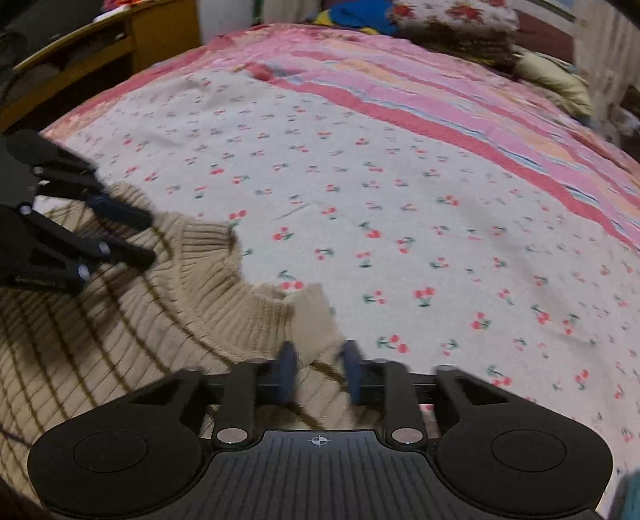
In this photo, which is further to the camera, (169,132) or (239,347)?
(169,132)

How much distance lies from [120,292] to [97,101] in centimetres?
64.4

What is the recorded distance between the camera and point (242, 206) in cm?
24.5

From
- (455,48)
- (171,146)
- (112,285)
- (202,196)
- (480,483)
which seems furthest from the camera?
(455,48)

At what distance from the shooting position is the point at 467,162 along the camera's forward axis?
300 mm

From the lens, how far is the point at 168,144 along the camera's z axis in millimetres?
296

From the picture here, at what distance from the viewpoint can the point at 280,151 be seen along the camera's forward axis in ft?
0.957

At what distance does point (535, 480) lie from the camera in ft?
0.113

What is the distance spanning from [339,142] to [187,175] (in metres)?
0.165

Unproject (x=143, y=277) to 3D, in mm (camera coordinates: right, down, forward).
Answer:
(-124, 0, 182)

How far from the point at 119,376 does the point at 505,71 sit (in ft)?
5.436

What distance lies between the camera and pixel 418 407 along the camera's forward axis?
0.218 feet

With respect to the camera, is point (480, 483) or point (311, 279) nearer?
point (480, 483)

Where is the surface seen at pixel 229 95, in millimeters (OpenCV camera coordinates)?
(-130, -257, 355)

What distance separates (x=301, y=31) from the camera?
720 millimetres

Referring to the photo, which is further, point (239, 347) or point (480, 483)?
point (239, 347)

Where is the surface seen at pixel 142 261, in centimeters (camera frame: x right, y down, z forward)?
(-12.6, -1.1, 18.5)

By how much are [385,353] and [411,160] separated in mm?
215

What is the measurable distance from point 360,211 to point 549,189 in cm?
27.3

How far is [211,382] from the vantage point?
0.269ft

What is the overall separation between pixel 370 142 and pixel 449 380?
0.295 metres

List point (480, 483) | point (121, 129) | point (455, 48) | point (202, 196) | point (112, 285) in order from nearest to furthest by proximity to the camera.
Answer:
point (480, 483), point (112, 285), point (202, 196), point (121, 129), point (455, 48)

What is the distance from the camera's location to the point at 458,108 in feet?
1.287
